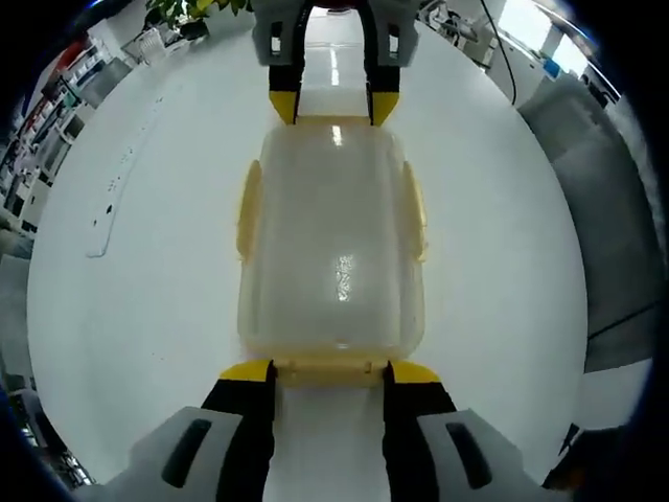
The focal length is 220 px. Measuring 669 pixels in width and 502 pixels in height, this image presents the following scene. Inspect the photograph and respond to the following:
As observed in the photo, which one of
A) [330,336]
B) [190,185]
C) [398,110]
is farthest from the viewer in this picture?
[398,110]

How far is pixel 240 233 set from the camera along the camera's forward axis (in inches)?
4.61

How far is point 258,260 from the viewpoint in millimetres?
131

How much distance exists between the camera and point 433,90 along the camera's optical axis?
19.6 cm

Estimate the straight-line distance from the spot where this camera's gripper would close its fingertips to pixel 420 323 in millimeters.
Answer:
60

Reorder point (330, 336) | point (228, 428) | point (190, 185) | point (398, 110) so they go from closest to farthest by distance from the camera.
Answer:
1. point (228, 428)
2. point (330, 336)
3. point (190, 185)
4. point (398, 110)

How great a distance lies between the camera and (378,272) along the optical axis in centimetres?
13.1

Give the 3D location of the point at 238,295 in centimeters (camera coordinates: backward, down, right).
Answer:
(-13.3, 2.3, -5.9)

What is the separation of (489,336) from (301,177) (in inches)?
7.06

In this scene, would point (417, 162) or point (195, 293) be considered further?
point (417, 162)

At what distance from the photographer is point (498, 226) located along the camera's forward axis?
5.77 inches

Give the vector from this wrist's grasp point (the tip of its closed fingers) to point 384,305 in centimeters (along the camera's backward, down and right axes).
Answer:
(-0.2, -2.3, 3.4)

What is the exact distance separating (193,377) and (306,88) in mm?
290

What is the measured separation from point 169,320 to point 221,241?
0.073 meters

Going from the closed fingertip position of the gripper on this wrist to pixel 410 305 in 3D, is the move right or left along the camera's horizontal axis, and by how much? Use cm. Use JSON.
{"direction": "right", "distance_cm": 5.2}

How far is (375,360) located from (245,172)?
0.531 feet

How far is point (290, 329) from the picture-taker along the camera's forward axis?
121 mm

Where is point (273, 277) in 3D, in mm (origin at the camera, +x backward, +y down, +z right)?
(-129, 11, -34)

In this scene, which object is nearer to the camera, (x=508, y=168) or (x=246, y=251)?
(x=246, y=251)

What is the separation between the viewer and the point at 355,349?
0.114 m

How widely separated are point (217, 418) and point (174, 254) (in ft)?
0.441

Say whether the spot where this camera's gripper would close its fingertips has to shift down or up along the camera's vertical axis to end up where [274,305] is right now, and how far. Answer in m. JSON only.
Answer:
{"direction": "up", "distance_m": 0.023}

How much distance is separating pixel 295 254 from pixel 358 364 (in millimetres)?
72

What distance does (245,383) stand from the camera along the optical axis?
0.078 meters

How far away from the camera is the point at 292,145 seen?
154 millimetres

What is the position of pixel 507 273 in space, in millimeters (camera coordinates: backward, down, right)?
(-136, 11, 143)
